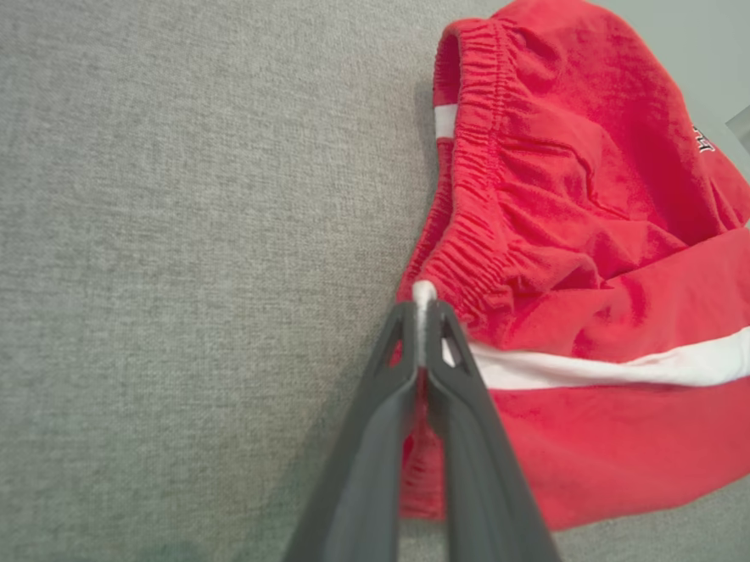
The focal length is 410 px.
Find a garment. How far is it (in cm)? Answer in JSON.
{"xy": [636, 314], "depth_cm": 16.7}
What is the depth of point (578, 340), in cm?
15.4
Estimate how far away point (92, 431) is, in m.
0.093
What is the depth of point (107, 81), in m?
0.124
